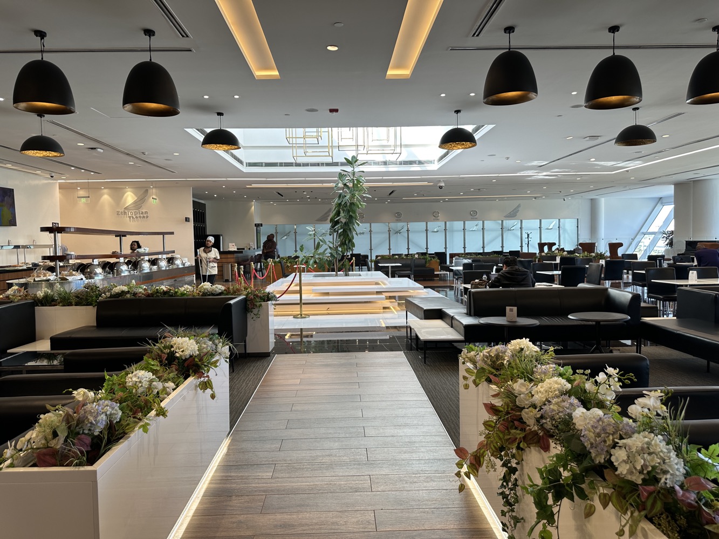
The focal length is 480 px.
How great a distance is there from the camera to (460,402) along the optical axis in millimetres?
3326

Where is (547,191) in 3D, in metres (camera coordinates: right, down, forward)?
(8.06, -3.37, 20.75)

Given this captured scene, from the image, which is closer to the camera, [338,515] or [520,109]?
[338,515]

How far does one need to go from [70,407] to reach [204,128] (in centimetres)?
703

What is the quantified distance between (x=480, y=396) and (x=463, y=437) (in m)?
0.63

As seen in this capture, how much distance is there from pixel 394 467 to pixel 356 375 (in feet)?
7.43

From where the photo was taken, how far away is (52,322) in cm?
609

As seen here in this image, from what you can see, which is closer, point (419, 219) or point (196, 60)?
point (196, 60)

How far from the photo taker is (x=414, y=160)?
14.3m

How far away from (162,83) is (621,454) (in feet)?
13.4

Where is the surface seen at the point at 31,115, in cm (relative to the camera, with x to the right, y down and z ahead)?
(-497, -234, 732)

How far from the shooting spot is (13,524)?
1674 mm

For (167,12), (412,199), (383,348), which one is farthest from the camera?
(412,199)

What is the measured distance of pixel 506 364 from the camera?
241 cm

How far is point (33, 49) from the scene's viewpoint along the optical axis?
489cm

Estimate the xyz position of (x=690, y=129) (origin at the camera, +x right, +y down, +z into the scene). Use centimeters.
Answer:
(629, -266, 920)

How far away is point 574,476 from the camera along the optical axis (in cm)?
145

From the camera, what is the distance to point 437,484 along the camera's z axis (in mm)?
3059

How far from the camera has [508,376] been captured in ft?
7.41

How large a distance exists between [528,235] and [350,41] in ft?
74.4

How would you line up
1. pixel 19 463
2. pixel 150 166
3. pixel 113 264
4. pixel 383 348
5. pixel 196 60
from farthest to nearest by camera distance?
pixel 150 166 > pixel 113 264 > pixel 383 348 > pixel 196 60 > pixel 19 463

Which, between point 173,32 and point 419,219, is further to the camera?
point 419,219

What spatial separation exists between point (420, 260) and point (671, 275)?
9281 mm
